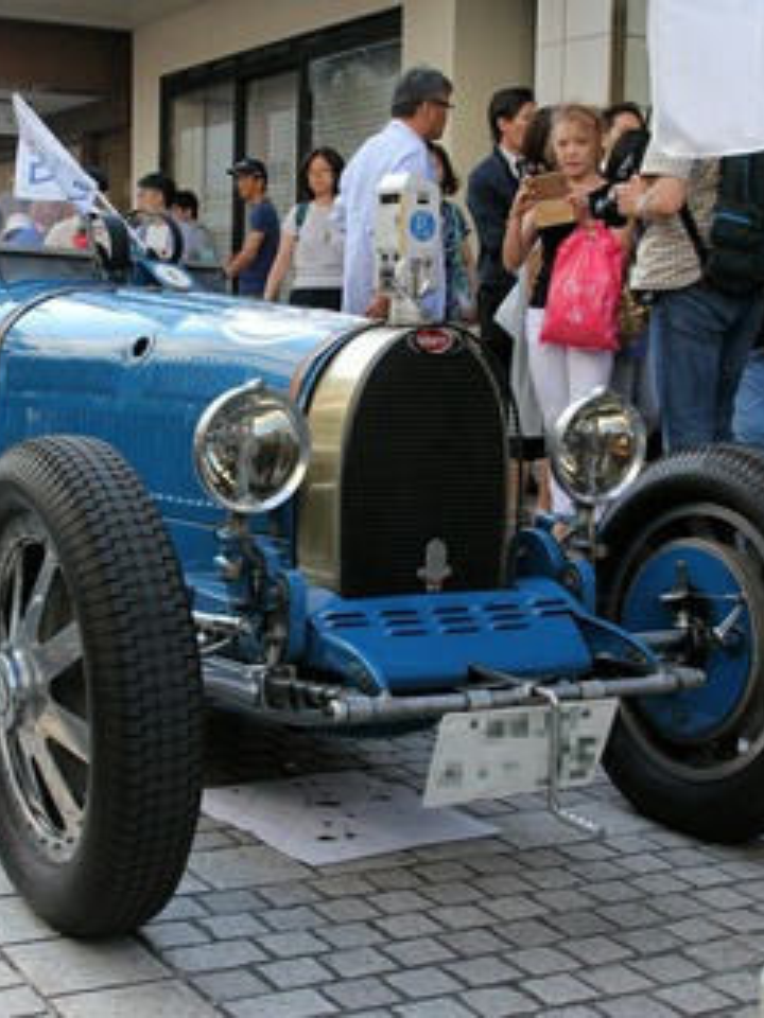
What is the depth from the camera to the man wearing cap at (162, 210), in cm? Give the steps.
Edge pixels: (154, 171), (171, 260)
Physical span across the line of sight ≈ 33.2 cm
Span in pixels = √((171 - 154)² + (260 - 171)²) = 91 px
Focal length ≈ 1580 px
Depth = focal length · physical span / span in pixels = 1580 · 33.2 / 91 = 576.4 cm
